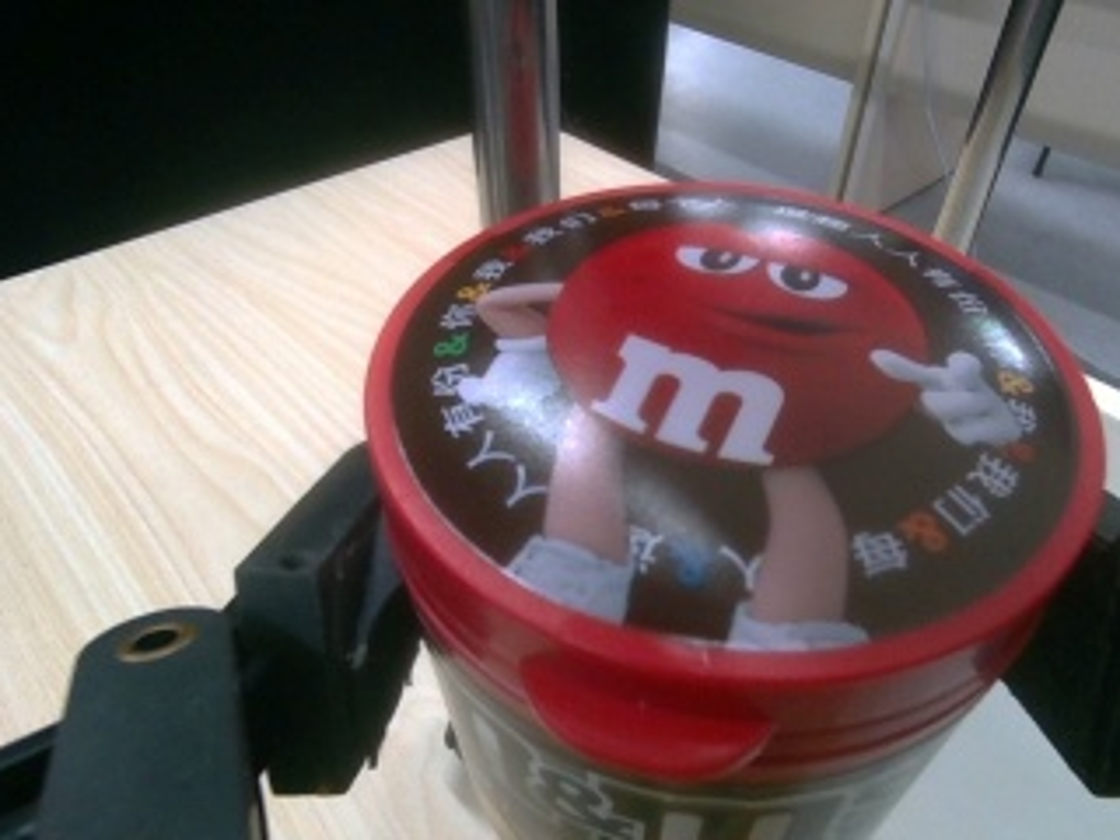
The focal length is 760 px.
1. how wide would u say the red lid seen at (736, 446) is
6.2 centimetres
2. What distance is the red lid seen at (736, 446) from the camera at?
6.4 centimetres
